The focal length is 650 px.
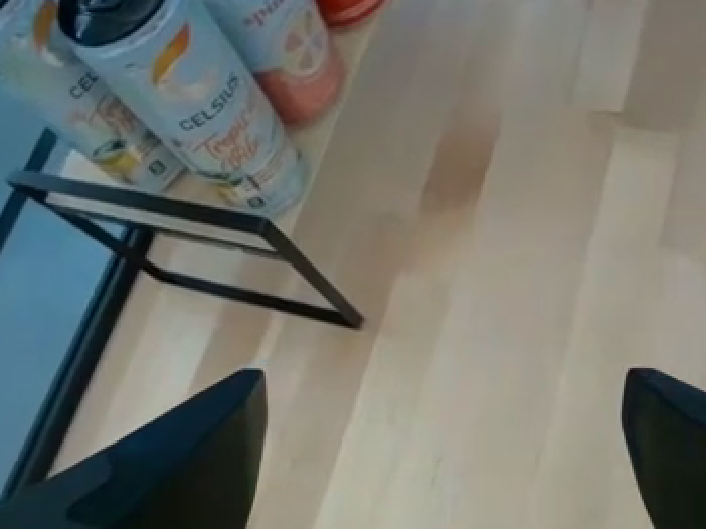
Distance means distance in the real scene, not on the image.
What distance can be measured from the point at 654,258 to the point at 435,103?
0.756 feet

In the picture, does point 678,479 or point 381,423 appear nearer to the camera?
point 678,479

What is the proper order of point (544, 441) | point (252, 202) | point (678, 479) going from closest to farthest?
1. point (678, 479)
2. point (252, 202)
3. point (544, 441)

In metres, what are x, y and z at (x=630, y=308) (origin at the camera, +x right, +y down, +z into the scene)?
(0.198, 0.032, 0.455)

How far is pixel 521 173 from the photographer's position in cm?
52.4

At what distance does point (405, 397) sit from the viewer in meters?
0.480

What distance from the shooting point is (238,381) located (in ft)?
0.331

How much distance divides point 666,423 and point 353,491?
0.406 m

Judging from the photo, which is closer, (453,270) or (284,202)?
(284,202)

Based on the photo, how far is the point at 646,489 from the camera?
9.4cm

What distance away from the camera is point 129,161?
1.310ft

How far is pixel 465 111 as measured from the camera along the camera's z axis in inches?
22.21

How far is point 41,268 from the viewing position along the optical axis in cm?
180.6

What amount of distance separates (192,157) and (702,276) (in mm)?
353

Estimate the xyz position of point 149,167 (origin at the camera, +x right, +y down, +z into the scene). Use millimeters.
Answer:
(-125, -59, 410)

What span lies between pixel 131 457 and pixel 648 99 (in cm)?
53.5

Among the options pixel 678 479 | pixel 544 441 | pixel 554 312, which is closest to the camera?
pixel 678 479

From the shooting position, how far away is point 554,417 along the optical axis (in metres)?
0.442

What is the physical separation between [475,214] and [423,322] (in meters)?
0.099

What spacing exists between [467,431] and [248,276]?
23.0 centimetres

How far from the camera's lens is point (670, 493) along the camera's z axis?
0.284ft

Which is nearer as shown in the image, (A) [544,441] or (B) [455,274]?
(A) [544,441]

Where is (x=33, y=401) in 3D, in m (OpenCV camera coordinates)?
(-0.793, 0.341, 1.633)
